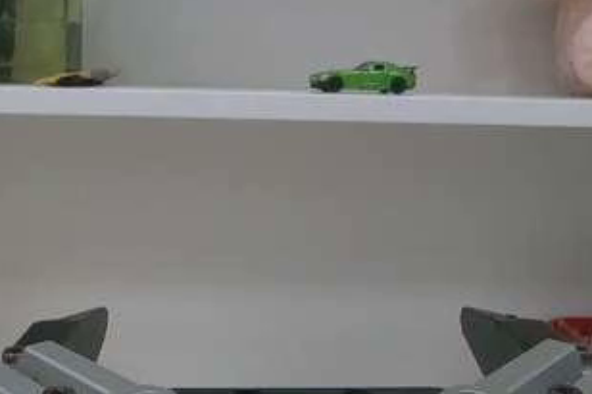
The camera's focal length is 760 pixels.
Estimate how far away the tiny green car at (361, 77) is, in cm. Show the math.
Physical size ≈ 8.2 cm
Edge pixels: (310, 77), (416, 77)
Apparent size = 416 - 310 = 106 px
Depth = focal length × physical size / apparent size = 760 × 8.2 / 106 = 58.8 cm
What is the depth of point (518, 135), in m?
0.77
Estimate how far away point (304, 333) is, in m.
0.78
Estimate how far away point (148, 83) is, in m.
0.75
